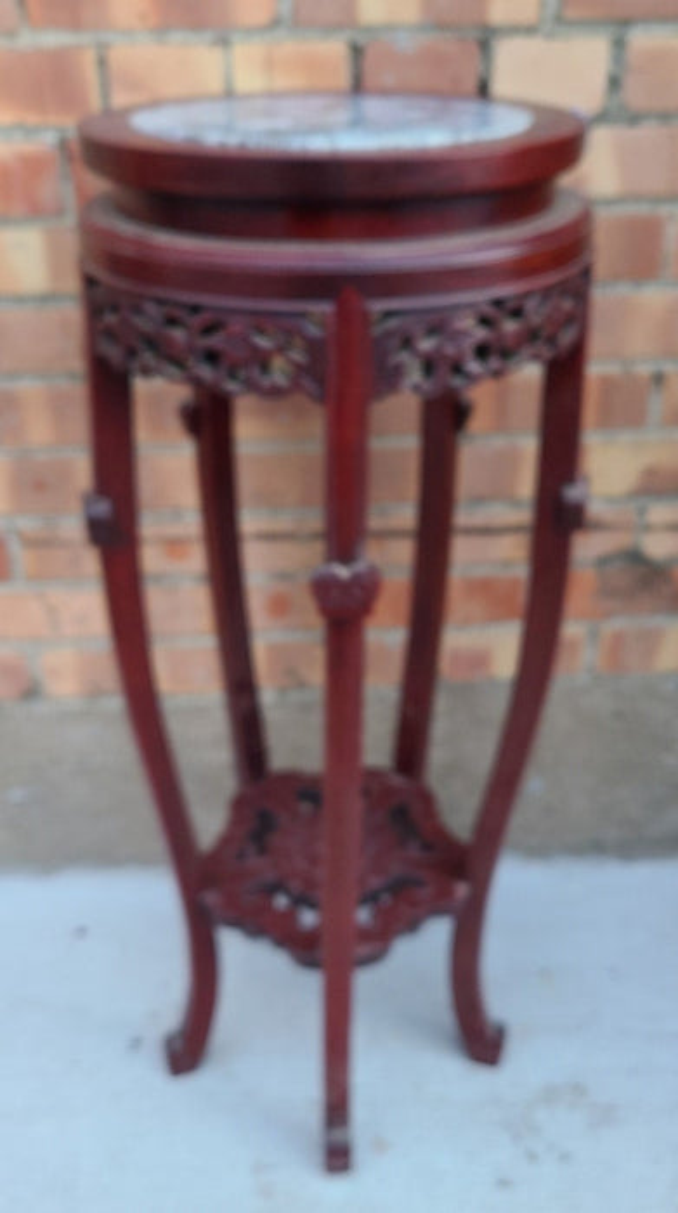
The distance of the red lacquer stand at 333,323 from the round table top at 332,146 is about 13 cm.
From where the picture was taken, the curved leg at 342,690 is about 151 cm away.
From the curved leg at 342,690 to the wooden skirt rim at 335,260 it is 37 cm.
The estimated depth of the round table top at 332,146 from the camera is 136 cm.
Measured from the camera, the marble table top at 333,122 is 148 cm away.
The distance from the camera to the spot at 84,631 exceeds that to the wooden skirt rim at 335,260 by 71 cm.
